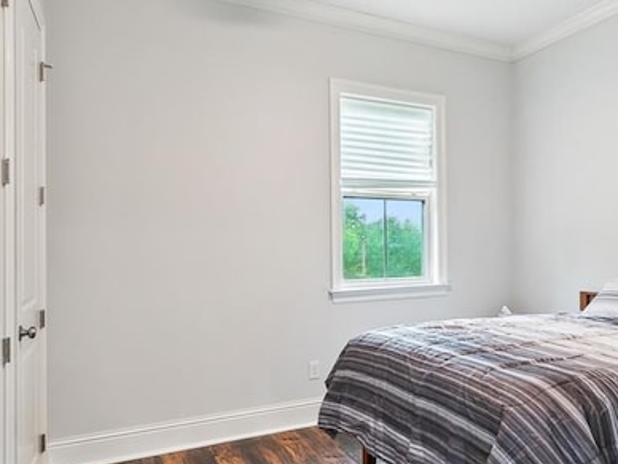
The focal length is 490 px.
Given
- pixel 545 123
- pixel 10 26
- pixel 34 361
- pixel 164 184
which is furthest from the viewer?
pixel 545 123

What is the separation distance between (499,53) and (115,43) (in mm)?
3052

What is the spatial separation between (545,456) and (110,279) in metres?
2.44

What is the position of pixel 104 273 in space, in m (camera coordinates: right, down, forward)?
(-1.19, 0.25, 2.91)

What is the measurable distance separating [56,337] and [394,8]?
3.08 m

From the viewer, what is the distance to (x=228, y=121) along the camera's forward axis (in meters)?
3.24

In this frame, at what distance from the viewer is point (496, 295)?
4.10 meters

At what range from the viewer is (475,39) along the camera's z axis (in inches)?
158

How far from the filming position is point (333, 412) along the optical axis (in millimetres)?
2491

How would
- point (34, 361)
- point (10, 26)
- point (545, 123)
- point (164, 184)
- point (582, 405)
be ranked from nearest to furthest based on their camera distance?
point (582, 405) < point (10, 26) < point (34, 361) < point (164, 184) < point (545, 123)

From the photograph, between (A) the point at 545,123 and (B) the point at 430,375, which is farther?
(A) the point at 545,123

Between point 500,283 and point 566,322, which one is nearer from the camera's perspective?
point 566,322

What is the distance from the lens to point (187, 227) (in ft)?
10.2

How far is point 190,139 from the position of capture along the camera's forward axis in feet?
10.3

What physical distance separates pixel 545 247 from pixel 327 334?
6.42 ft

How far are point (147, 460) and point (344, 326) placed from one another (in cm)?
152

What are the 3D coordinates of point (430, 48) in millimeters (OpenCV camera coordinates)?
(989, -1466, 3916)

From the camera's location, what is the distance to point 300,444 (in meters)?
3.02

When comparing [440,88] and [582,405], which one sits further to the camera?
[440,88]

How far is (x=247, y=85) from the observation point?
3298mm

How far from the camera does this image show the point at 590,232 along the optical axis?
3520 millimetres

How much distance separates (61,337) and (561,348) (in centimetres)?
260

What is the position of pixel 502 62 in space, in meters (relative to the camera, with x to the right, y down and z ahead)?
(1.70, -1.47, 4.21)
